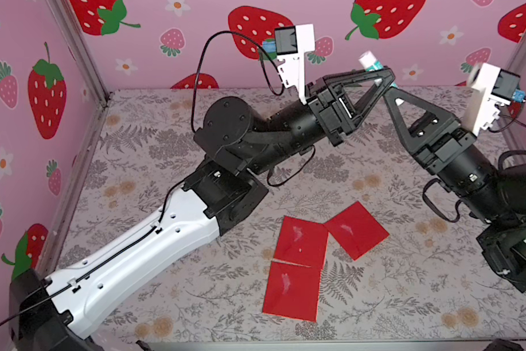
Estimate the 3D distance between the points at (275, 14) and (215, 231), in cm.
72.4
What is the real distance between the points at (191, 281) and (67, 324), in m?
0.507
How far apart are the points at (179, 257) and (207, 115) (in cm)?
16.9
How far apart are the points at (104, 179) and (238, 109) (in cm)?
73.7
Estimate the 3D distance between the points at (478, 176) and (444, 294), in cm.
49.1
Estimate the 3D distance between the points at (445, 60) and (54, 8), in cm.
103.0
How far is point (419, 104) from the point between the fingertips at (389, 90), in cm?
4.0
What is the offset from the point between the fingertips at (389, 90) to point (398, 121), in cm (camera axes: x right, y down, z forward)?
0.8, 3.8, -1.2
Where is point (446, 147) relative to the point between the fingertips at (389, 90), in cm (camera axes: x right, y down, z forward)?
5.2, 6.8, -4.5
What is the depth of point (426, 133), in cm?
49.2
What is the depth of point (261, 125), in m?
0.460
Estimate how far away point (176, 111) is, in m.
1.196
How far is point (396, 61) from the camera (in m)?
1.190
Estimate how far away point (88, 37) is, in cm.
111.3
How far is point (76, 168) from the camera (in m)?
1.129
